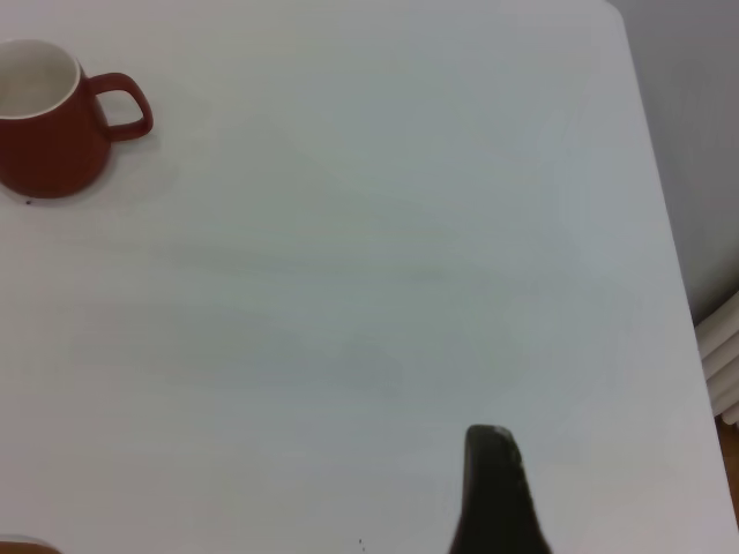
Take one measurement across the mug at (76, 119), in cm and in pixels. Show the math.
Physical span ≈ 10.1 cm
Edges: (76, 60), (76, 192)
Apparent span = 192 − 60 = 132 px
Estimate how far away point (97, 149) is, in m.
0.532
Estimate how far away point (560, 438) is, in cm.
48.6
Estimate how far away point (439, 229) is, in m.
0.565
